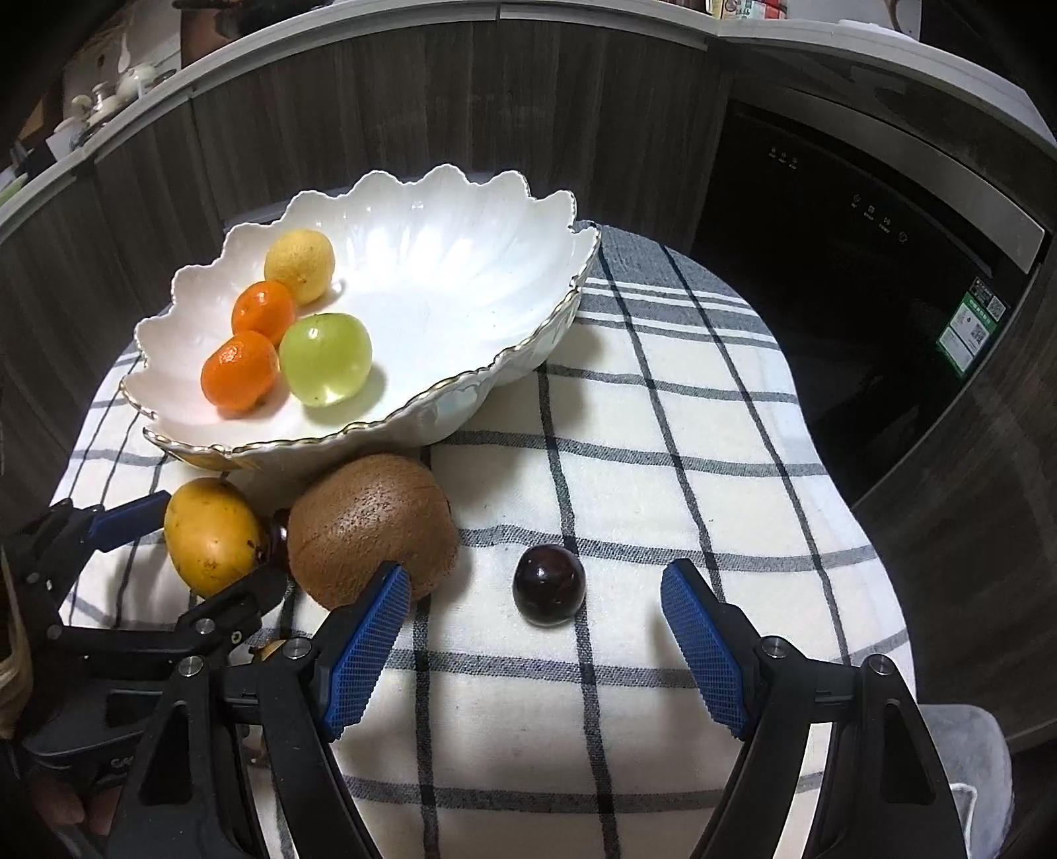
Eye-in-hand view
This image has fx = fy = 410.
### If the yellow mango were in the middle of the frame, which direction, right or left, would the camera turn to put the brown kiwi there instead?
right

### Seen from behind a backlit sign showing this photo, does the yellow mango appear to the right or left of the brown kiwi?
right

